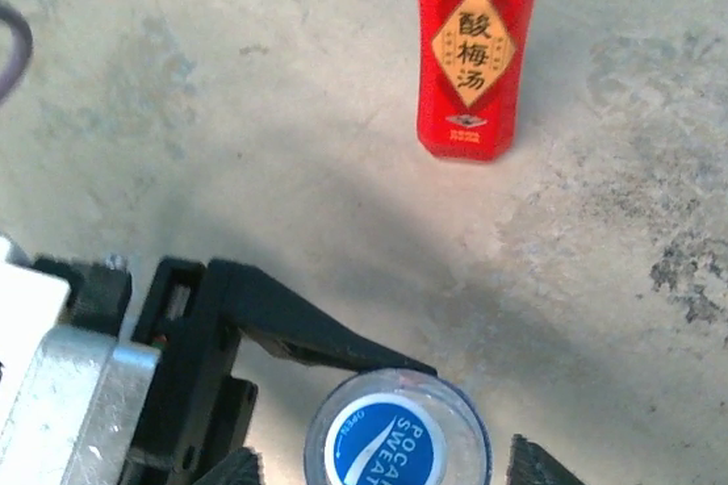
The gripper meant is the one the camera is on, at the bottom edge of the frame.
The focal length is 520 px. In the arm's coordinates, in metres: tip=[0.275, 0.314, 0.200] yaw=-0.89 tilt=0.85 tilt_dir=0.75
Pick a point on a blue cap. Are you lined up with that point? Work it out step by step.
Blue cap: pixel (385, 444)
Going straight down, the gripper lands at: (397, 477)
Error right in the image ~ -0.003 m
Error up in the image ~ 0.008 m
Image right, in the arm's axes = (cos(yaw), sin(yaw)) = (cos(-0.89), sin(-0.89)) = (0.629, -0.777)
Image up, in the arm's axes = (-sin(yaw), cos(yaw)) = (0.777, 0.629)
Move = error right * image right + error up * image up = -0.003 * (0.629, -0.777) + 0.008 * (0.777, 0.629) = (0.004, 0.007) m
Goal = tip + move = (0.275, 0.314) + (0.004, 0.007) = (0.279, 0.321) m
Distance to move = sqrt(0.004**2 + 0.007**2) = 0.008 m
Lined up (within 0.02 m)? 0.008 < 0.02, so yes
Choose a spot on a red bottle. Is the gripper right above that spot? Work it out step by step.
Red bottle: pixel (473, 24)
Going straight down, the gripper lands at: (397, 477)
Error right in the image ~ 0.035 m
Error up in the image ~ 0.199 m
Image right, in the arm's axes = (cos(yaw), sin(yaw)) = (cos(-0.89), sin(-0.89)) = (0.629, -0.777)
Image up, in the arm's axes = (-sin(yaw), cos(yaw)) = (0.777, 0.629)
Move = error right * image right + error up * image up = 0.035 * (0.629, -0.777) + 0.199 * (0.777, 0.629) = (0.177, 0.098) m
Goal = tip + move = (0.275, 0.314) + (0.177, 0.098) = (0.452, 0.412) m
Distance to move = sqrt(0.177**2 + 0.098**2) = 0.202 m
Lined up (within 0.02 m)? 0.202 >= 0.02, so no
